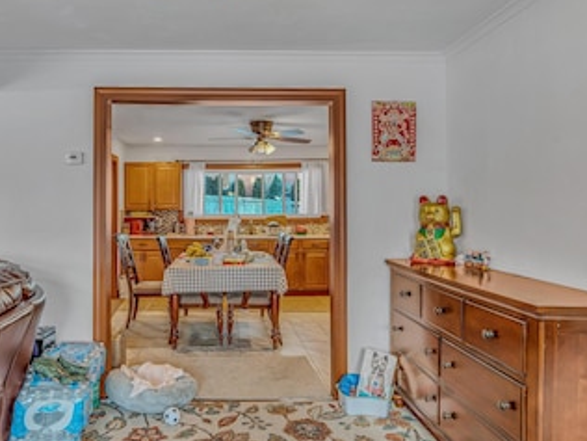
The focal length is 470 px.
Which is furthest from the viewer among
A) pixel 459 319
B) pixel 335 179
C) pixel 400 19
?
pixel 335 179

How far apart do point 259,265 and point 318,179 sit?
3.77 meters

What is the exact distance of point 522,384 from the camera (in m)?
1.86

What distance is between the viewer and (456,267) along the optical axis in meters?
2.95

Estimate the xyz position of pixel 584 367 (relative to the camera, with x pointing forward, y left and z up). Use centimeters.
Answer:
(181, -101, -52)

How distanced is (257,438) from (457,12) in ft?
8.39

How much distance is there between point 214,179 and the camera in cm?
775

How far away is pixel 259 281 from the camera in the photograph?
4.22 meters

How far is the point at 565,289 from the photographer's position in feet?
7.15

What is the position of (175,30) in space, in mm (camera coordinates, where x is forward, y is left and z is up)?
(2748, 713, 1118)

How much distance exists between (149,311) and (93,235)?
3.15 meters

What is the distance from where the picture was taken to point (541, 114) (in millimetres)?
2442

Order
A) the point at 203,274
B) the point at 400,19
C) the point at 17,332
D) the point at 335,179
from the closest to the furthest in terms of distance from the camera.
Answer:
the point at 17,332, the point at 400,19, the point at 335,179, the point at 203,274

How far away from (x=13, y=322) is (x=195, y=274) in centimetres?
224

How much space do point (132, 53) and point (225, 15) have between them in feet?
2.74

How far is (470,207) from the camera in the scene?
3.09m

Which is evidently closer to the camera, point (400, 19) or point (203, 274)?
point (400, 19)

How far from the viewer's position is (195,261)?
4488 millimetres

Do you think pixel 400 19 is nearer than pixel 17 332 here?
No

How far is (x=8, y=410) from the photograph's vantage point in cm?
208

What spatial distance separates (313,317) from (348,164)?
2922mm

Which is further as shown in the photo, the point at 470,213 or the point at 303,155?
the point at 303,155

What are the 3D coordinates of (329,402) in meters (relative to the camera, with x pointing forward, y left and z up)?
(3.12, -0.21, -1.19)
